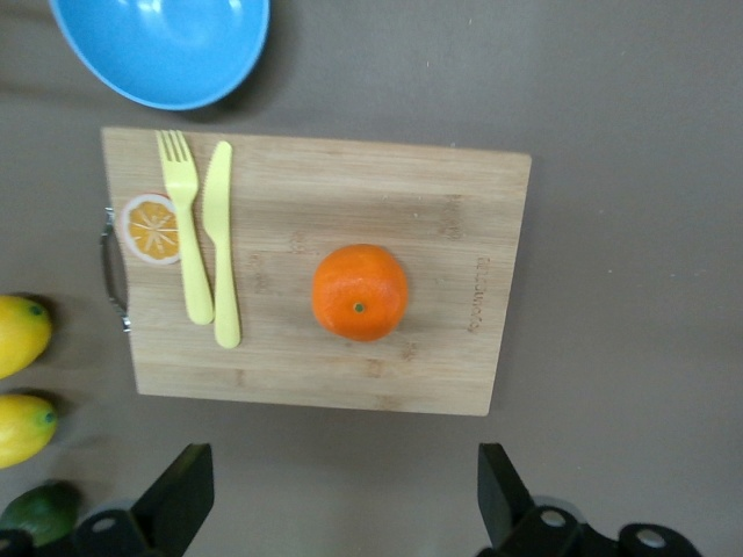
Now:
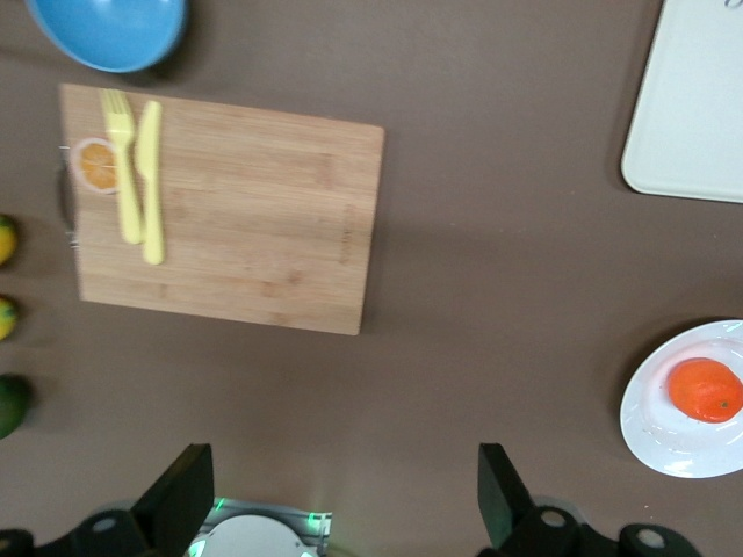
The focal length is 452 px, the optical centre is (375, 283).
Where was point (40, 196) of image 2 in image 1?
[79, 271]
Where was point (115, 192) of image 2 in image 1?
[176, 261]
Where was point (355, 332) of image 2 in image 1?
[485, 412]
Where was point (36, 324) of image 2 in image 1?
[82, 423]
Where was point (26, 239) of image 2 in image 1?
[63, 323]
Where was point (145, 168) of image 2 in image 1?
[214, 229]
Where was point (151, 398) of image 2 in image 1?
[225, 500]
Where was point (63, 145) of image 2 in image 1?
[107, 206]
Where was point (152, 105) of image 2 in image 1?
[221, 147]
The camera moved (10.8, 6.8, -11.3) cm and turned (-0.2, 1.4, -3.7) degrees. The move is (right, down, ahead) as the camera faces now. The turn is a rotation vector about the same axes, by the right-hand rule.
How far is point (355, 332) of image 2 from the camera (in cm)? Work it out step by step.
Same point in image 1: (485, 412)
Lens distortion: small
Corrected for the turn = (485, 412) rotated by (0.2, -1.4, 3.7) degrees = (465, 416)
Disparity in x = 465 - 355 = 110 px
Pixels from centre = 465 - 375 = 90 px
Depth = (focal length × move right - pixels from centre × move ahead) / disparity = (452 × 10.8 - 90 × (-11.3)) / 110 = (4881.6 - (-1017)) / 110 = 5898.6 / 110 = 53.6 cm
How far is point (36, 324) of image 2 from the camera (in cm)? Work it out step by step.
Same point in image 1: (82, 423)
Lens distortion: small
Corrected for the turn = (82, 423) rotated by (0.2, -1.4, 3.7) degrees = (58, 404)
Disparity in y = 404 - 324 = 80 px
Pixels from centre = 404 - 283 = 121 px
Depth = (focal length × move down - pixels from centre × move ahead) / disparity = (452 × 6.8 - 121 × (-11.3)) / 80 = (3073.6 - (-1367.3)) / 80 = 4440.9 / 80 = 55.5 cm
